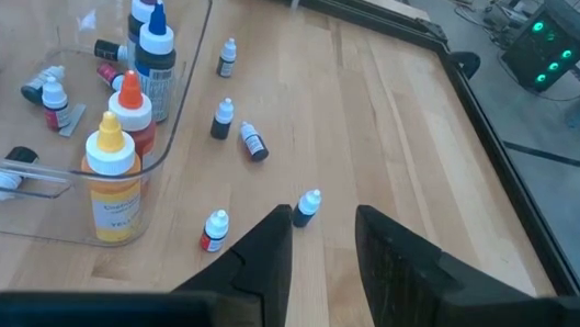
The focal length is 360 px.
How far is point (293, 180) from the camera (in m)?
0.373
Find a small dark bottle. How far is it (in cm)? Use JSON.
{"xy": [251, 137], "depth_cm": 37.0}
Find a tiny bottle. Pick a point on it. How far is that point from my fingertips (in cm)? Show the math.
Where the fingertips would meet: at (324, 229), depth ≈ 10.9 cm
Tiny bottle: at (225, 112), depth ≈ 35.6 cm
Ahead = object depth - fingertip depth = 35.6 - 10.9 = 24.7 cm
Right of the fingertips ≈ -7.5 cm
Down from the fingertips ≈ -7.4 cm
Total distance = √(ahead² + right² + down²) = √(24.7² + (-7.5)² + (-7.4)²) = 26.9 cm
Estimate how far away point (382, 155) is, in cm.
45.1
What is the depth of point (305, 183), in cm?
37.6
